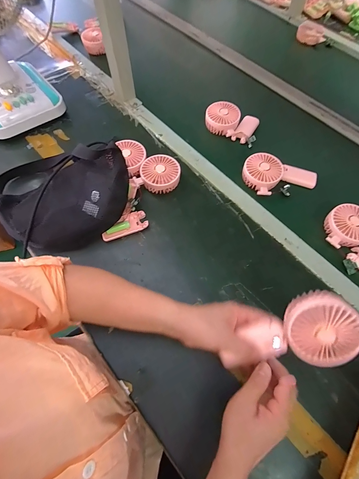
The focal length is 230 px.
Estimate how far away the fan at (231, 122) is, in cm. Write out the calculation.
Endpoints: (206, 108), (252, 135)
Physical size ≈ 14.0 cm
Apparent size = sqrt((252 - 206)^2 + (135 - 108)^2) = 53 px
Distance from the camera = focal length * physical size / apparent size = 230 * 14.0 / 53 = 60.8 cm
